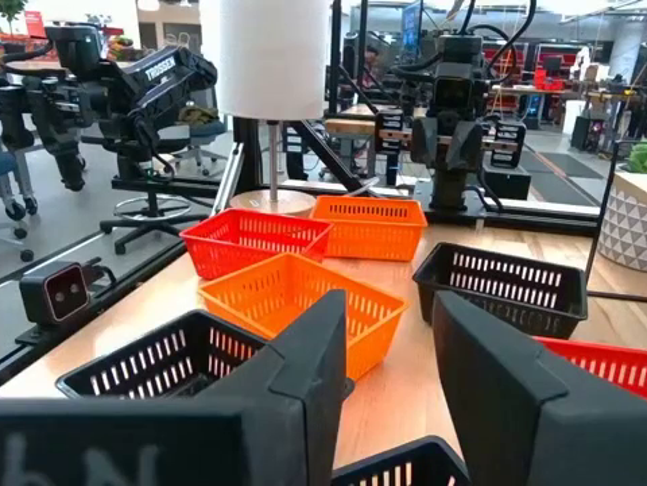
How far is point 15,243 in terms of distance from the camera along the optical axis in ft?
7.256

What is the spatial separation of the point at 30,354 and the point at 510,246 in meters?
0.589

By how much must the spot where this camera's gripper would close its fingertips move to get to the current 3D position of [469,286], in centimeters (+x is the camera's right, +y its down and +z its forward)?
(14.8, 3.1, 37.4)

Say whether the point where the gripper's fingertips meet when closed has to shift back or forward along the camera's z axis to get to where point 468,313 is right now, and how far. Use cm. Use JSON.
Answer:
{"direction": "back", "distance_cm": 2.0}

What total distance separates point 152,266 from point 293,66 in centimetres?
31.4

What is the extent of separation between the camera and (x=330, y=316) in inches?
3.47

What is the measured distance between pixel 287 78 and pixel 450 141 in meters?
0.233

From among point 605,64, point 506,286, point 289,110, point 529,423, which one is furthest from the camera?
point 605,64

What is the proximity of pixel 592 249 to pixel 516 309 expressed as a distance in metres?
0.224

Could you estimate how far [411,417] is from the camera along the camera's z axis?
31.9cm

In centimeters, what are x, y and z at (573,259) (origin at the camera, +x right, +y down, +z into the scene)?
(35.0, 2.4, 59.1)

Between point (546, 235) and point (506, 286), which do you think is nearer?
point (506, 286)

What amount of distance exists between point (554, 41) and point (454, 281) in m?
4.010

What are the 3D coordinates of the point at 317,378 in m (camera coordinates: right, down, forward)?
(-0.001, 0.021, 0.068)

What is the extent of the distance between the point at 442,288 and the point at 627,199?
1.100 ft

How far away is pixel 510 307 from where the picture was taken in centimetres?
37.6

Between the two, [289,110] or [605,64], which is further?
[605,64]

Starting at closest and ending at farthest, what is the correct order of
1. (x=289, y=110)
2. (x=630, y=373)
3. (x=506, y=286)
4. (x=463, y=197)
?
(x=630, y=373) → (x=506, y=286) → (x=289, y=110) → (x=463, y=197)

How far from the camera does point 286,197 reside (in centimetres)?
74.7

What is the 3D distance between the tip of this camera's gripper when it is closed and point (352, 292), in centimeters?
28.7

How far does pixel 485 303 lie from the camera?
38.6 centimetres

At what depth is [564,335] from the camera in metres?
0.366

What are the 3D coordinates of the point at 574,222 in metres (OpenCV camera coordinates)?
(0.406, -0.034, 0.682)

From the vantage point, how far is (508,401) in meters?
0.066

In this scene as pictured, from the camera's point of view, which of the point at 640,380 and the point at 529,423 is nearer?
the point at 529,423

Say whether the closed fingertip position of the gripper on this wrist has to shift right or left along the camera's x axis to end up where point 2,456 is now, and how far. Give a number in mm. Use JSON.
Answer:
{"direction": "left", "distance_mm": 42}

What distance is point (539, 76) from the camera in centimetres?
369.9
